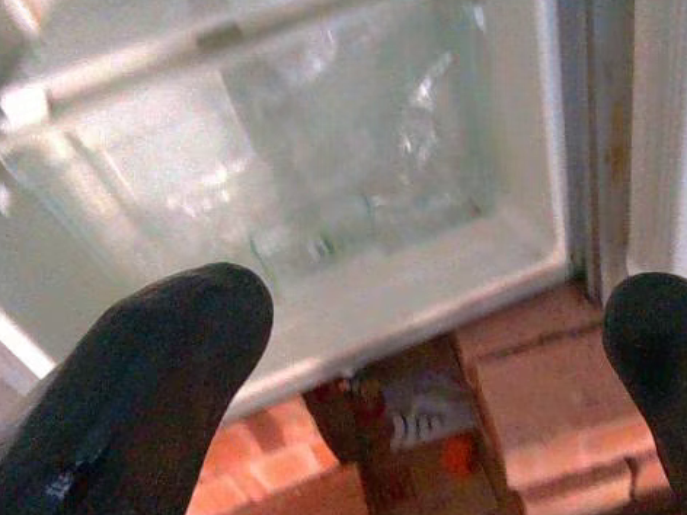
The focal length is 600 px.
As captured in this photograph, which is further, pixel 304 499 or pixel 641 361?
pixel 304 499

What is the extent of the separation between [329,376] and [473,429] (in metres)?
0.23

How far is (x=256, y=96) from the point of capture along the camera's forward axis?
0.44m

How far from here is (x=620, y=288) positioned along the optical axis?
0.314 feet

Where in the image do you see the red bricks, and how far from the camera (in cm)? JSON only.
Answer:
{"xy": [552, 409], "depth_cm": 43.7}

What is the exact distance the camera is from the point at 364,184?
50.2 centimetres

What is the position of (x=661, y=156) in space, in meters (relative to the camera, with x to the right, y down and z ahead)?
(0.160, -0.051, 0.288)

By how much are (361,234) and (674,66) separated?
1.039 ft

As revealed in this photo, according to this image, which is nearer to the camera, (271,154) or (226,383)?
(226,383)

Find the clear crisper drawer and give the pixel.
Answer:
(348, 146)

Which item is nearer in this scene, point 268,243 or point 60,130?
point 60,130

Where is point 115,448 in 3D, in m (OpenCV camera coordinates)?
(-0.023, 0.019, 0.063)

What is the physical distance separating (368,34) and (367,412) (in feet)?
1.49

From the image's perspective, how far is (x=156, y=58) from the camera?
39.2 cm

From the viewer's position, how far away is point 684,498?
79 millimetres

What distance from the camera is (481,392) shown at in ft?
1.55

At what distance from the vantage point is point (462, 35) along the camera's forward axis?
43.5 cm

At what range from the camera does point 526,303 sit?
51.0cm

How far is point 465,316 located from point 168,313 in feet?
1.42
